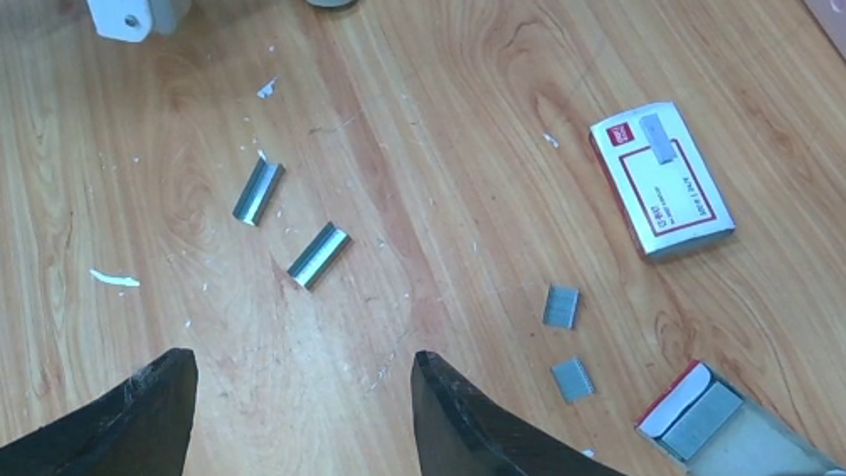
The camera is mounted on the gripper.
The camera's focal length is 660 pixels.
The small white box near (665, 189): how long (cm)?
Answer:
Approximately 7.0 centimetres
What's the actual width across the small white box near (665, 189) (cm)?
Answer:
Approximately 4.0 centimetres
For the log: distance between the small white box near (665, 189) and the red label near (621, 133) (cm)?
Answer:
Approximately 3.4 centimetres
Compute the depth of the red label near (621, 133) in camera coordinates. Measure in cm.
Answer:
Approximately 30.2 centimetres
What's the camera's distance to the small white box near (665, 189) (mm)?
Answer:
Approximately 289 millimetres
